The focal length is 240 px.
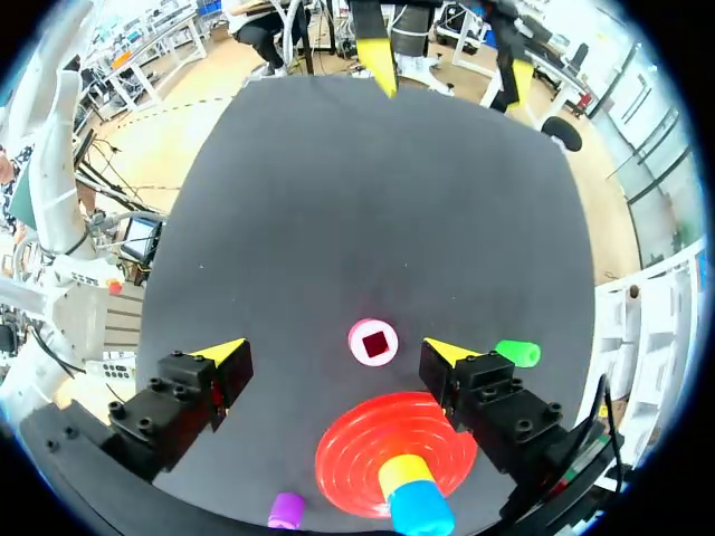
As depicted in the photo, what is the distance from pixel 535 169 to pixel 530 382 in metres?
0.32

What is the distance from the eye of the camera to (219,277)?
0.784 ft

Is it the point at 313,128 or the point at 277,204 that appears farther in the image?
the point at 313,128

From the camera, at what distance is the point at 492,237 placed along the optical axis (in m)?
0.24

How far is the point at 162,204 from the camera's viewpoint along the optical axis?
1097 millimetres

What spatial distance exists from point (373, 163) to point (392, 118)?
0.10 m

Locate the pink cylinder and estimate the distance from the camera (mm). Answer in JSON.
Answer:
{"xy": [373, 342], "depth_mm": 170}

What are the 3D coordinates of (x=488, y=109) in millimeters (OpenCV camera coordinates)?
(267, -279, 308)

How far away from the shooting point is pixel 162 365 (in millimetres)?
61

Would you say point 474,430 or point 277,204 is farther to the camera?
point 277,204

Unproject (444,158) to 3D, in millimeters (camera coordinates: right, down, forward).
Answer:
(133, -137, 274)

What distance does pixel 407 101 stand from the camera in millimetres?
307

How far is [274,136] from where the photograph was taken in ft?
0.95

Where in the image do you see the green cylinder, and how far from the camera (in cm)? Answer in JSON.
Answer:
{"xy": [517, 353], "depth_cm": 17.2}

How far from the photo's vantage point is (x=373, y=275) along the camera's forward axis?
23.5 cm

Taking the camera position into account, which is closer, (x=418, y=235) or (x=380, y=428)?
(x=380, y=428)

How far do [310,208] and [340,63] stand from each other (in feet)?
6.69

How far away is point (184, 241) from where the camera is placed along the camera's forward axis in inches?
9.95

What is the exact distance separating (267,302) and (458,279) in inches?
7.92
